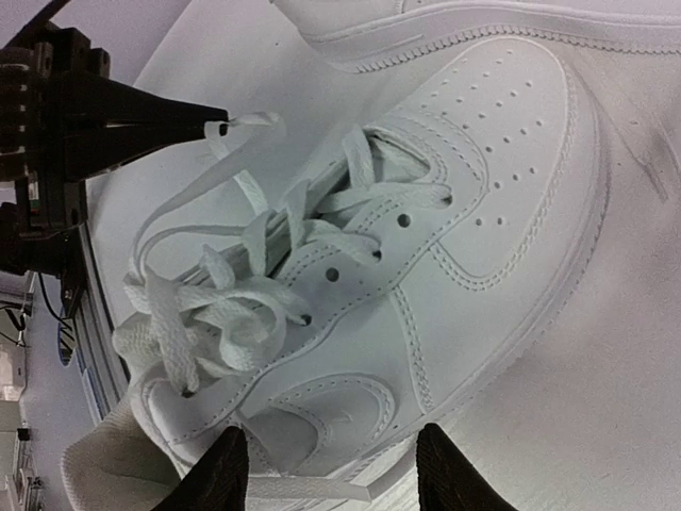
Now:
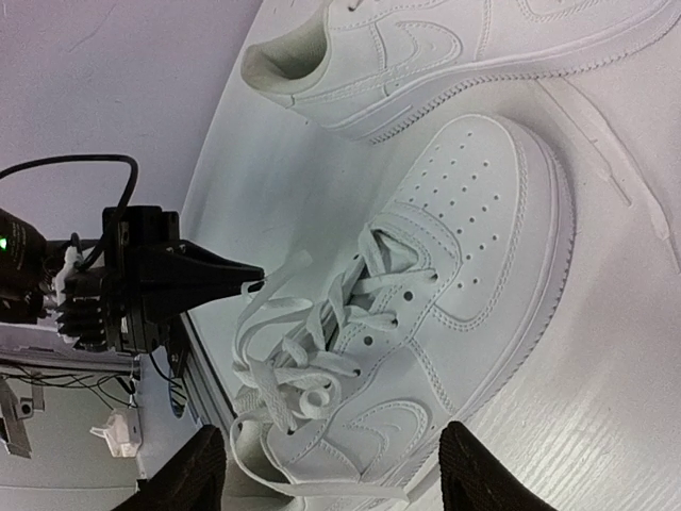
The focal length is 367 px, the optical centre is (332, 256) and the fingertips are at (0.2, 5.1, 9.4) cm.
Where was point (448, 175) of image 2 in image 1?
[478, 86]
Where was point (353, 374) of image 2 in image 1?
[300, 321]
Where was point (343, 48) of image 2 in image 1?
out of view
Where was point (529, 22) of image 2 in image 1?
out of view
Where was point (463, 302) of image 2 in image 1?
[478, 248]
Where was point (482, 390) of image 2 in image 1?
[472, 384]
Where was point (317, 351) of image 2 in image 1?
[252, 277]
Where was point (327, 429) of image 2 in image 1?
[243, 400]
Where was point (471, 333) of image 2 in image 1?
[480, 296]
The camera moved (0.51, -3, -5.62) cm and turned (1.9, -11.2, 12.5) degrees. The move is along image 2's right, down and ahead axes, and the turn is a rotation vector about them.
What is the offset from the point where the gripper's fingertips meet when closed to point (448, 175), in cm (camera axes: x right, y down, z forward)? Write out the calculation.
In image 1: (478, 86)
Lens distortion: too large to triangulate
Depth by eye ≈ 15.7 cm
Right of the camera ≈ 5.2 cm
Down from the camera ≈ -3.7 cm
Offset = (right, down, depth) - fingertips = (5.2, -3.7, 15.7) - (0.2, 5.1, 9.4) = (5.0, -8.8, 6.3) cm
Between the fingers? no
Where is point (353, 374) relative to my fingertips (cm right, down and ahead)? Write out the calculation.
In image 1: (300, 321)
Lens distortion: too large to triangulate
Depth by eye ≈ 14.9 cm
Right of the camera ≈ 0.9 cm
Down from the camera ≈ 5.0 cm
Offset = (right, down, depth) - fingertips = (0.9, 5.0, 14.9) - (0.2, 5.1, 9.4) = (0.7, -0.1, 5.5) cm
Between the fingers? no
